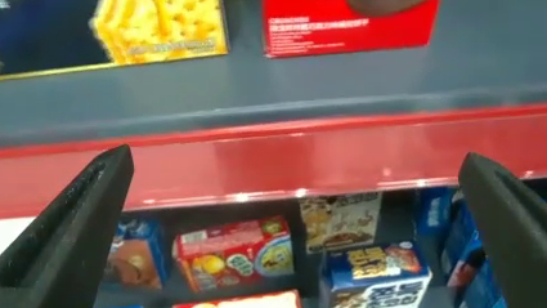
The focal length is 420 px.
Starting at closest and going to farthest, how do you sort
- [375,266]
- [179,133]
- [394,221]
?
[179,133] → [375,266] → [394,221]

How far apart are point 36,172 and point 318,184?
14.9cm

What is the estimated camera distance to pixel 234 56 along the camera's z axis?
0.846 ft

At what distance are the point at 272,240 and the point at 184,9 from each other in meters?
0.337

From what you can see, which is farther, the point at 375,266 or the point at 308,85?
the point at 375,266

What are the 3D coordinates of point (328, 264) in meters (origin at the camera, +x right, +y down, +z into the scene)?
(0.057, 0.113, 0.423)

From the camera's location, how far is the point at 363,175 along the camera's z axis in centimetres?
22.4

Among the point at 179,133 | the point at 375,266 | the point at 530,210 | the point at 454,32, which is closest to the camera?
the point at 530,210

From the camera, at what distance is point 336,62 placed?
0.817 feet

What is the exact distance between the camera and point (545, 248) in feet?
0.292

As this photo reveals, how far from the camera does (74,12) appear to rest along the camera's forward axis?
23.3cm

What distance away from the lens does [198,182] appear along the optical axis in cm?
22.2

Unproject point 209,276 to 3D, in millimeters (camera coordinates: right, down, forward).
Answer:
(-84, 160, 538)

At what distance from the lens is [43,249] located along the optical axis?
0.085 meters

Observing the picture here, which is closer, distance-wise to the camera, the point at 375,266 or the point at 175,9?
the point at 175,9

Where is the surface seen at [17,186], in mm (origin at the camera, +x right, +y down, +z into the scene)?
(-136, 17, 218)

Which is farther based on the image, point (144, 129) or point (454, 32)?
point (454, 32)

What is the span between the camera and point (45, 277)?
77 millimetres

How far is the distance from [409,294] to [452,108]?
26.7cm

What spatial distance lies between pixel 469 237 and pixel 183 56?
39.6 cm

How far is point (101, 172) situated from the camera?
0.109m

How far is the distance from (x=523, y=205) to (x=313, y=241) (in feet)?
1.529

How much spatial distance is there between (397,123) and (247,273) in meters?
0.381
